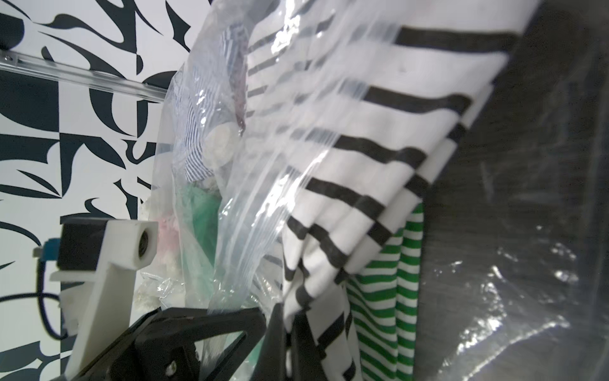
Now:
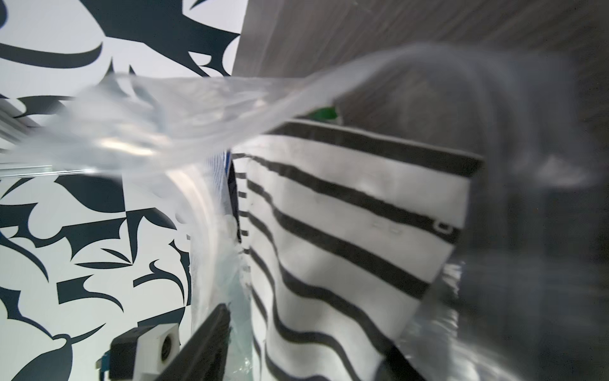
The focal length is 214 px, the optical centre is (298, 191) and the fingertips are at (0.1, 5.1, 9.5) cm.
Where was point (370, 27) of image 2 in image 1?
out of view
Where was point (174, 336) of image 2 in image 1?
[152, 233]
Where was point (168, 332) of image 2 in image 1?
[147, 225]
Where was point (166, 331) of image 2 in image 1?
[145, 223]
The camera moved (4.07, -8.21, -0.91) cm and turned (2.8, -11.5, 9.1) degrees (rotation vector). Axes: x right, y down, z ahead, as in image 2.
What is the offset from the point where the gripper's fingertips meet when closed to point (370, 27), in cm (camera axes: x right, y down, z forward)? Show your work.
Match in image 1: out of view, so can't triangulate
Depth ≈ 10.2 cm
Right of the camera ≈ 3.5 cm
Down from the camera ≈ -7.3 cm
From the fingertips = (right, down, depth) − fingertips = (3.5, -7.3, 10.2) − (0.1, 5.1, 9.5) = (3.4, -12.4, 0.7) cm
Would the fingertips close on that exact spot? no
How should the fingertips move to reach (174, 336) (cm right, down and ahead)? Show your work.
Match in image 1: (152, 233)
Lens distortion: small
Without the rotation = (152, 233) rotated by (-2.8, 11.5, -9.1) degrees = (215, 257)
Parallax in y = 257 − 336 = -79 px
Pixels from centre = 257 − 191 = 66 px
Depth = (focal length × move down − pixels from centre × move ahead) ÷ parallax = (214 × (-8.21) − 66 × (-0.91)) ÷ (-79) = (-1756.94 − (-60.06)) ÷ (-79) = -1696.88 ÷ (-79) = 21.5 cm
Right of the camera ≈ -12.5 cm
Down from the camera ≈ 13.6 cm
From the fingertips = (right, down, depth) − fingertips = (-12.5, 13.6, 21.5) − (0.1, 5.1, 9.5) = (-12.6, 8.5, 12.0) cm
Would the fingertips close on that exact spot? no
